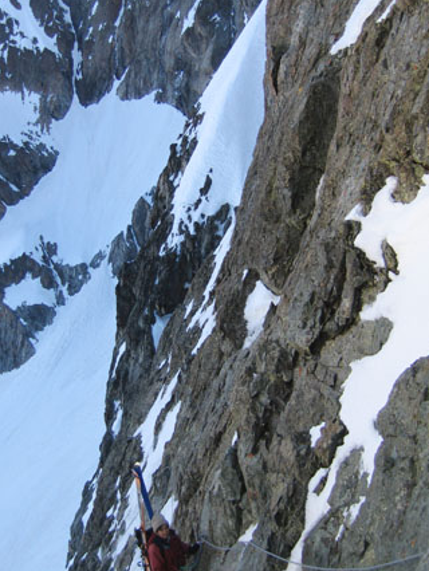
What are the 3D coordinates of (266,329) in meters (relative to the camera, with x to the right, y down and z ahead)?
(1.02, 0.86, 12.19)

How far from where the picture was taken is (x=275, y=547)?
25.7ft

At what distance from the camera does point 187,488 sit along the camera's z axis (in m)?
11.4

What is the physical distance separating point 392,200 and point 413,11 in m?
3.27

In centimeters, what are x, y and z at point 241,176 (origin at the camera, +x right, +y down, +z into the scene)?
(161, -645, 3607)

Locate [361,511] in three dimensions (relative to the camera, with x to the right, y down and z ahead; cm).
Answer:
(163, 252, 691)

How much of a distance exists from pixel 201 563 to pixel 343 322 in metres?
4.34

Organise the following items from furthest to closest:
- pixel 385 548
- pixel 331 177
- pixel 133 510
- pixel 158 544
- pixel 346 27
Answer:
pixel 133 510
pixel 346 27
pixel 331 177
pixel 158 544
pixel 385 548

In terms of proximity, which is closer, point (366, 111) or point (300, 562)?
point (300, 562)

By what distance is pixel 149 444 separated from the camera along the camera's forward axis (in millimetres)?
19371

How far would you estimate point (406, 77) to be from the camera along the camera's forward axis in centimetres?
958

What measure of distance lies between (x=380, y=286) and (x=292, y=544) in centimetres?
360

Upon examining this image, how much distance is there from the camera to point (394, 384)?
7.25m

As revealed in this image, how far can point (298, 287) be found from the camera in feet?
33.8

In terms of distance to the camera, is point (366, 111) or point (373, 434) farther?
point (366, 111)

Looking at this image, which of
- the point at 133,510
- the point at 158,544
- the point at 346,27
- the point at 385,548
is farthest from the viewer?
the point at 133,510

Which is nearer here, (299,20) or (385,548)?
(385,548)

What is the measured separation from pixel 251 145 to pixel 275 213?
24695 millimetres

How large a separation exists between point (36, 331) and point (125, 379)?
146ft

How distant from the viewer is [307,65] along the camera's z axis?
15.4 m

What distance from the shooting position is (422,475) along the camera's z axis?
6.41m

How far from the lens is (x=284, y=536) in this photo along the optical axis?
25.6 ft

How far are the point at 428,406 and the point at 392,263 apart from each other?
8.10 ft
